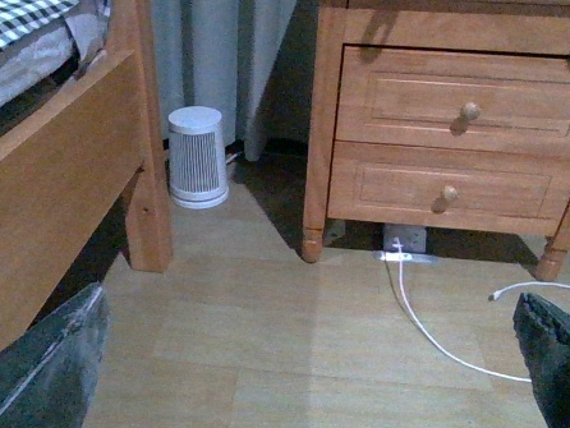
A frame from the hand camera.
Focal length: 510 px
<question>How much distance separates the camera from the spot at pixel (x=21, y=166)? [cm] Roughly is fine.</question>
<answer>41 centimeters</answer>
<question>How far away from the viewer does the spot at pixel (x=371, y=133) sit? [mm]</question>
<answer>780 millimeters</answer>
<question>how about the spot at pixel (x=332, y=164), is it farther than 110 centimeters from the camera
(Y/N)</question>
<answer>N</answer>
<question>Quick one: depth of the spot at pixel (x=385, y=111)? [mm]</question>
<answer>759 millimeters</answer>
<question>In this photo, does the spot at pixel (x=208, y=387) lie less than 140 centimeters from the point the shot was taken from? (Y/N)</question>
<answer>Y</answer>
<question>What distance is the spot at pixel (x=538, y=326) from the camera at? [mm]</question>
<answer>96 millimeters</answer>
